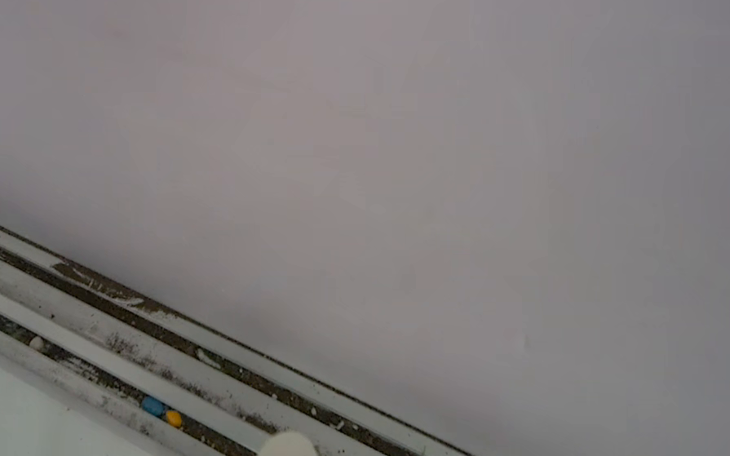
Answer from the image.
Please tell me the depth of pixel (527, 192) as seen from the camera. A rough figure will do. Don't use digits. Thirteen centimetres.
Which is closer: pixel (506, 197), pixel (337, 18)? Pixel (337, 18).
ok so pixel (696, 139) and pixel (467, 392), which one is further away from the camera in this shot Pixel (467, 392).
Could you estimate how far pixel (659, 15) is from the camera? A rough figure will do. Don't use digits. Nine centimetres.
